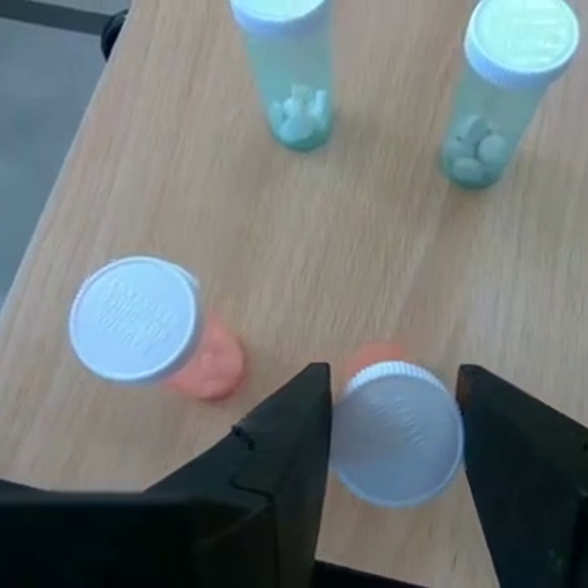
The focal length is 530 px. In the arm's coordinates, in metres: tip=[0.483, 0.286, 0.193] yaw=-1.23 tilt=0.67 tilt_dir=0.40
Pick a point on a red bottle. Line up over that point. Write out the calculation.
Red bottle: pixel (391, 433)
Going straight down, the gripper lands at: (403, 390)
Offset right in the picture ~ -0.002 m
Offset up in the picture ~ -0.009 m
Picture right, in the arm's axes = (cos(yaw), sin(yaw)) = (cos(-1.23), sin(-1.23)) = (0.334, -0.942)
Picture up, in the arm's axes = (-sin(yaw), cos(yaw)) = (0.942, 0.334)
Move = offset right * picture right + offset up * picture up = -0.002 * (0.334, -0.942) + (-0.009) * (0.942, 0.334) = (-0.009, -0.001) m
New position = tip + move = (0.483, 0.286) + (-0.009, -0.001) = (0.474, 0.285) m
Length of the move = sqrt((-0.009)**2 + (-0.001)**2) = 0.009 m
Already lined up (within 0.02 m)? 0.009 < 0.02, so yes
